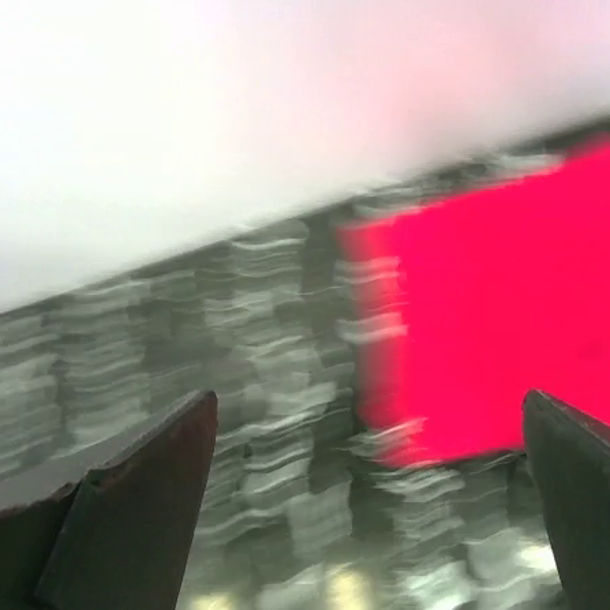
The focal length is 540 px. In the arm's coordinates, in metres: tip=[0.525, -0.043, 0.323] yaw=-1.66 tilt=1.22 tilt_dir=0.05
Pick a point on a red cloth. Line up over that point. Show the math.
Red cloth: at (546, 280)
Going straight down, the gripper lands at: (519, 471)
Offset right in the image ≈ 0.038 m
Offset up in the image ≈ 0.152 m
Image right, in the arm's axes = (cos(yaw), sin(yaw)) = (cos(-1.66), sin(-1.66)) = (-0.089, -0.996)
Image up, in the arm's axes = (-sin(yaw), cos(yaw)) = (0.996, -0.089)
Move = offset right × image right + offset up × image up = 0.038 × (-0.089, -0.996) + 0.152 × (0.996, -0.089) = (0.148, -0.051) m
Target = tip + move = (0.525, -0.043) + (0.148, -0.051) = (0.673, -0.094) m
Length of the move = √(0.148² + (-0.051)²) = 0.157 m
Already lined up (within 0.02 m)? 0.157 ≥ 0.02, so no
